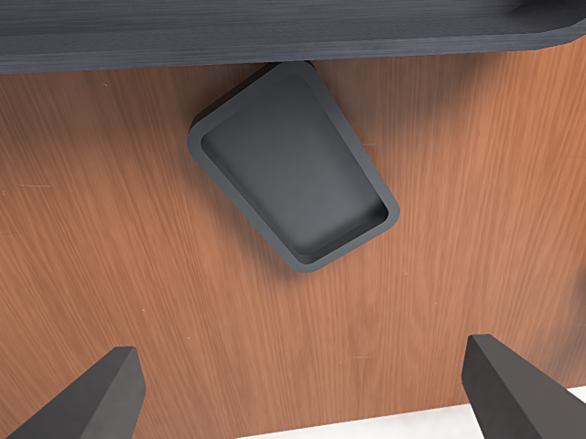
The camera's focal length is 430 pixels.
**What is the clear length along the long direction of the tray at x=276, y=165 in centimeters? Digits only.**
8.7

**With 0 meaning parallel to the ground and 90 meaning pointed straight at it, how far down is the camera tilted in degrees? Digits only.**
57

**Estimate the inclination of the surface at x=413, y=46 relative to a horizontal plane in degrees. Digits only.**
0

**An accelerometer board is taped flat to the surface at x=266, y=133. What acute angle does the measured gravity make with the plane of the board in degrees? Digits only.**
90

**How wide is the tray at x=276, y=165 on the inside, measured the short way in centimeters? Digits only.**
5.3

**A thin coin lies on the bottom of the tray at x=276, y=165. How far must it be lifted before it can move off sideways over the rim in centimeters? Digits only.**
0.8

